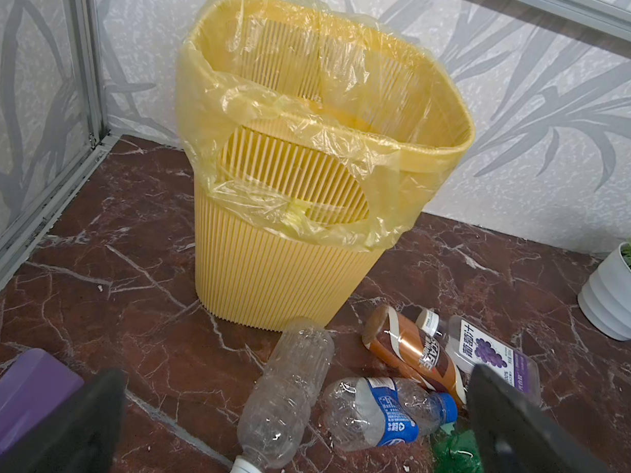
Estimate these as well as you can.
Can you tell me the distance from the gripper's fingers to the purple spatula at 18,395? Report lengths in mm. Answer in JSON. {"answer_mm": 359}
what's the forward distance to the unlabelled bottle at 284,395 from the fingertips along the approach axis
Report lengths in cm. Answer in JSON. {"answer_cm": 15.6}
